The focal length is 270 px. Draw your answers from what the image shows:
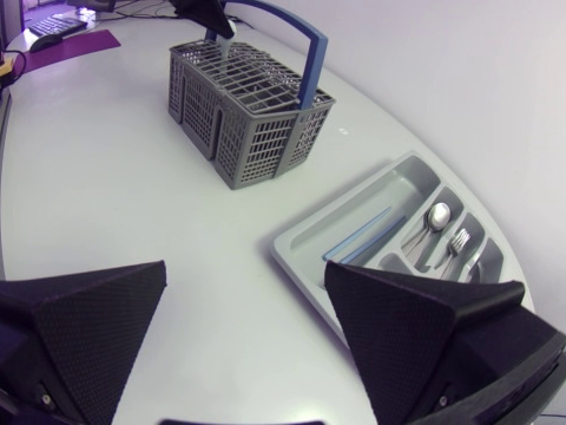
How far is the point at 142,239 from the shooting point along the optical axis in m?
0.26

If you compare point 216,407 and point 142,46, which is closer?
point 216,407

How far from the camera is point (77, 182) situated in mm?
273

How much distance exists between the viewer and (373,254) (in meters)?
0.34

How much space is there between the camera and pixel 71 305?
0.148 feet

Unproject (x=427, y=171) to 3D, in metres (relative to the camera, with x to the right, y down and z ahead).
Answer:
(0.265, -0.070, 0.435)

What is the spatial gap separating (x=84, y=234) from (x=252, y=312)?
8.10 inches

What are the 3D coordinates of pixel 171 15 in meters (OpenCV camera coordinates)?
(-0.441, -0.826, 0.831)

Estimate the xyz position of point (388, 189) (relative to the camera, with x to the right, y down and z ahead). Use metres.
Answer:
(0.187, -0.038, 0.447)

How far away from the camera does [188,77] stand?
302mm

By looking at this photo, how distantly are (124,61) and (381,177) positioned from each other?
62.5 cm

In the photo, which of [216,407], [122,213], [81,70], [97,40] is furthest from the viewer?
[97,40]

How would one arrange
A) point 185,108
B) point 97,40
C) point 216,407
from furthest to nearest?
point 97,40
point 185,108
point 216,407

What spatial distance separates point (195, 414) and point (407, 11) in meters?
0.88

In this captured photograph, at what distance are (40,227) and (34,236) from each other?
1.5 cm

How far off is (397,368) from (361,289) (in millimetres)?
33

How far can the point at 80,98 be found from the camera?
14.65 inches

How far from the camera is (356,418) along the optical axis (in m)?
0.21

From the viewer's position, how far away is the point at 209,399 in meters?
0.19

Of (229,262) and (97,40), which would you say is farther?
(97,40)

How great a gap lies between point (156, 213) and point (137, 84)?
1.105 feet

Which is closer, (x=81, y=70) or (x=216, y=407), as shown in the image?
(x=216, y=407)

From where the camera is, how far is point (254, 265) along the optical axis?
0.29 meters
